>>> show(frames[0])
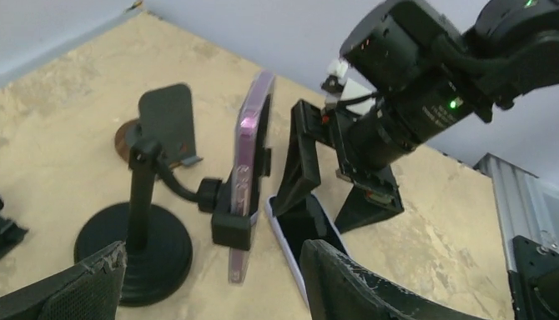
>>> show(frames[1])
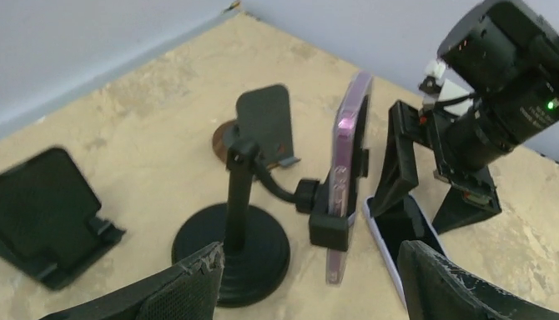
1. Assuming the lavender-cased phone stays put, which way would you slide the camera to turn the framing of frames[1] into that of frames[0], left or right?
right
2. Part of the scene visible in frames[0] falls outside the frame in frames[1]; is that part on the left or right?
right
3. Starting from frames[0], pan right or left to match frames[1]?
left
